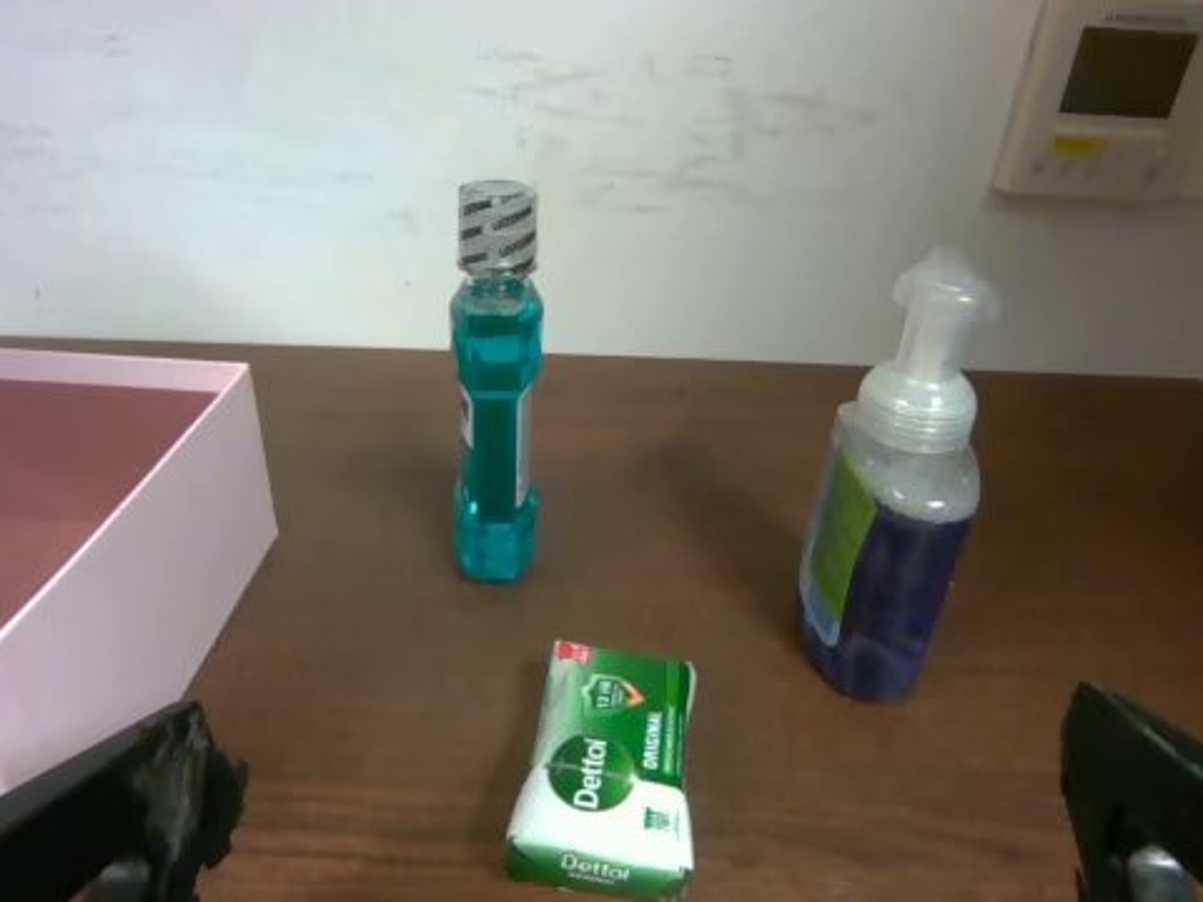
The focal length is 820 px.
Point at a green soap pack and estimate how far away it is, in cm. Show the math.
Location: (600, 828)
Endpoints: (531, 759), (682, 785)
Apparent size = √((682 − 531)² + (785 − 759)²) = 153 px
Actual size ≈ 4.9 cm
Depth = focal length × actual size / apparent size = 820 × 4.9 / 153 = 26.3 cm
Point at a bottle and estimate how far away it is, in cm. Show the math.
Location: (900, 487)
Endpoints: (830, 455), (978, 491)
Apparent size = √((978 − 830)² + (491 − 455)²) = 152 px
Actual size ≈ 5.5 cm
Depth = focal length × actual size / apparent size = 820 × 5.5 / 152 = 29.7 cm
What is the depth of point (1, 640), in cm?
20.7
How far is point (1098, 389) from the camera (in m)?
0.65
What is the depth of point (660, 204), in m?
0.58
